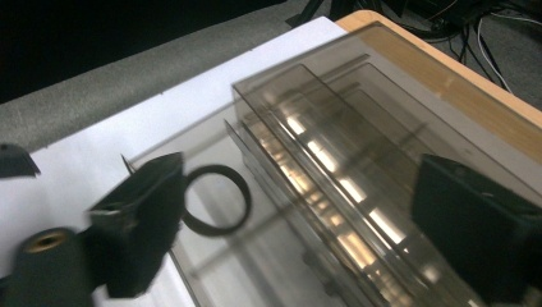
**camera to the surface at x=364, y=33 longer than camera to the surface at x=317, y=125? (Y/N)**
Y

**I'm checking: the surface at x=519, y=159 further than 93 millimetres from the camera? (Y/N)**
Y

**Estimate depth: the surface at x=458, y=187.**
73 millimetres

